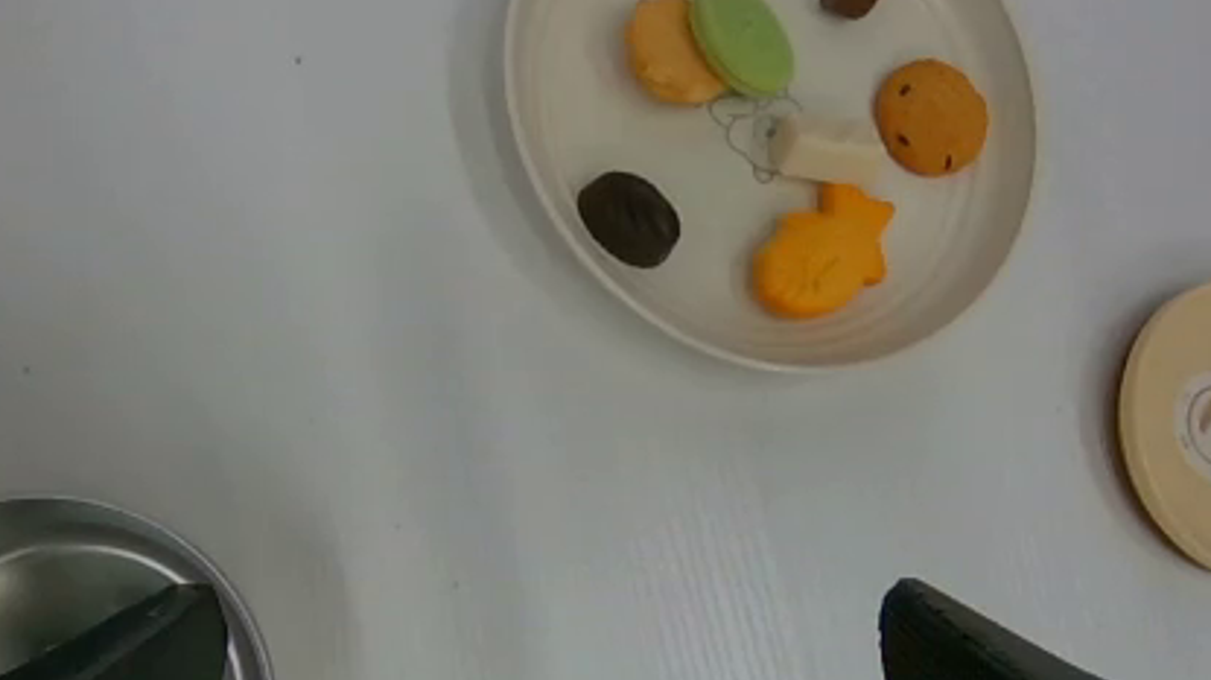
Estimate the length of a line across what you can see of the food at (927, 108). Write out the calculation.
Real size ≈ 4.3 cm
Edge pixels: (906, 65), (958, 169)
Size in pixels = √((958 - 906)² + (169 - 65)²) = 116 px
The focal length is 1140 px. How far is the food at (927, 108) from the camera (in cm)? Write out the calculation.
Depth = focal length × real size / size in pixels = 1140 × 4.3 / 116 = 42.3 cm
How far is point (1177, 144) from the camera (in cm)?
45.4
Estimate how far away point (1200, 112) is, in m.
0.46
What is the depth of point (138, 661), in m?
0.12
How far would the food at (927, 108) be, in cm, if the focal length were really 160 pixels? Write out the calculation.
Depth = focal length × real size / size in pixels = 160 × 4.3 / 116 = 5.9 cm
